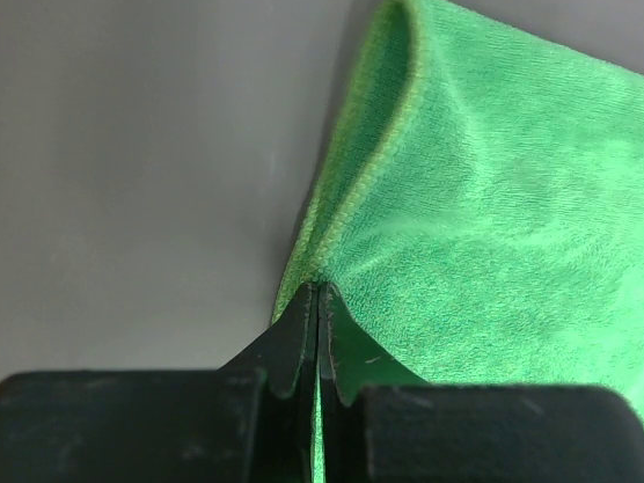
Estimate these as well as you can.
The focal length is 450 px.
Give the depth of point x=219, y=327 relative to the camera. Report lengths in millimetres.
It's roughly 148 mm from the lens.
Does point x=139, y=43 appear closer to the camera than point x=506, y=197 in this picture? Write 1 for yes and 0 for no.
1
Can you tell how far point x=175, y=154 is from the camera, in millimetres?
Roughly 126 mm from the viewpoint.
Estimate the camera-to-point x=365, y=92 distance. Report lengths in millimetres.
Looks like 132 mm.
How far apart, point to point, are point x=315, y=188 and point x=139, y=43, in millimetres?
Roughly 62 mm in a straight line.
